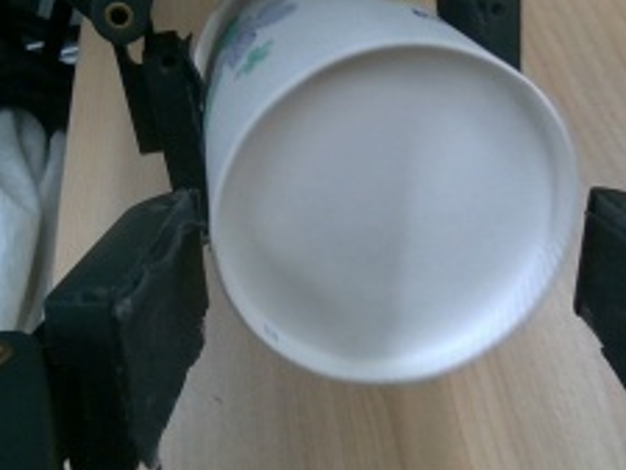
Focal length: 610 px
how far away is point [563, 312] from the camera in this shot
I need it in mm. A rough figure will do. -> ~191 millimetres
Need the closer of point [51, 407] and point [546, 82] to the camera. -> point [51, 407]
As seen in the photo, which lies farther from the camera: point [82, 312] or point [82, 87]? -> point [82, 87]
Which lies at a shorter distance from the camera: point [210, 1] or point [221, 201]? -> point [221, 201]
